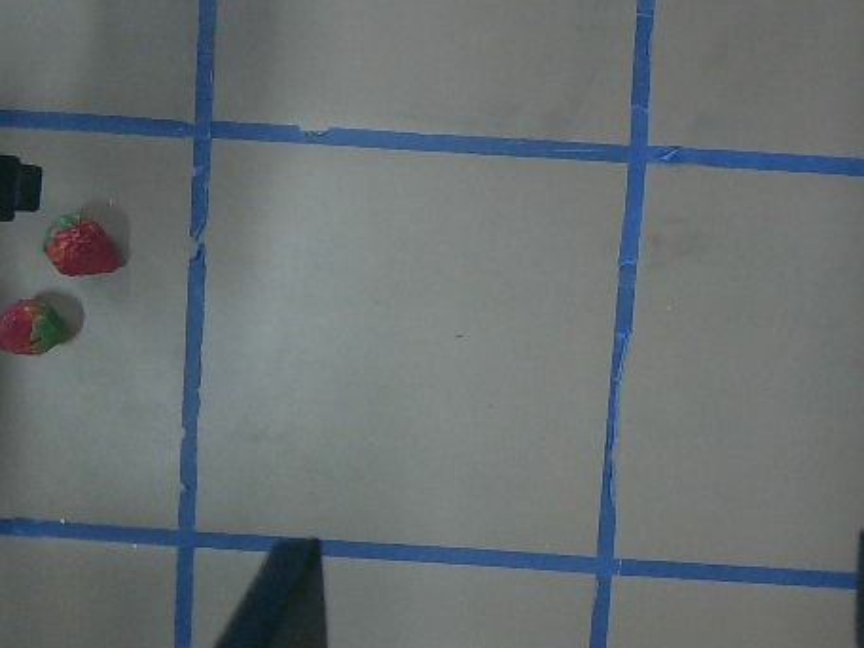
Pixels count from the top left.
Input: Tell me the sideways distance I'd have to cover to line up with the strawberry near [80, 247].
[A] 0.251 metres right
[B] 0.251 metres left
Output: B
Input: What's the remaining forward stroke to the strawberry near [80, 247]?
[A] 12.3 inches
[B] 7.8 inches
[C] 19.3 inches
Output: A
